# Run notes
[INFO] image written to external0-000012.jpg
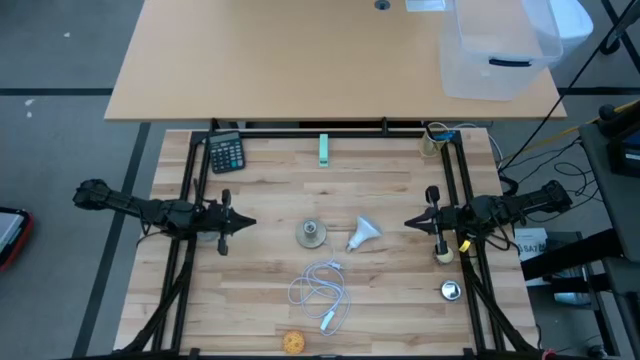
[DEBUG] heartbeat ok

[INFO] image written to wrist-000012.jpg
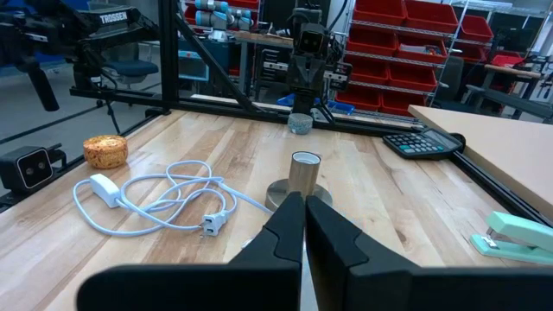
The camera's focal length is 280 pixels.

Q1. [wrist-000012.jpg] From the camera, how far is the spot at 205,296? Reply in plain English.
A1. I'd say 3.5 cm.

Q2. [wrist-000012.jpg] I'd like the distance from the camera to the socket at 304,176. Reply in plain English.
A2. About 37.6 cm.

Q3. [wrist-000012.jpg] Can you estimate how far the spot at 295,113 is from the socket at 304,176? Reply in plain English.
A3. Around 35.5 cm, point to point.

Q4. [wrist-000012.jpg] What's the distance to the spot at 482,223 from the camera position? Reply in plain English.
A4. About 43.7 cm.

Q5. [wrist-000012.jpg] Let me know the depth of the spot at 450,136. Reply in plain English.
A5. About 71.1 cm from the camera.

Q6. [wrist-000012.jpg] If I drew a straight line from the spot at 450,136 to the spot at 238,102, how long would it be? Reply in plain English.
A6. Approximately 55.7 cm.

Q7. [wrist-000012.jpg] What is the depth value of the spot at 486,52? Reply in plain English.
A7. Close to 358.1 cm.

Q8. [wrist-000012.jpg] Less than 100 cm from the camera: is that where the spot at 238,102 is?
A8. yes

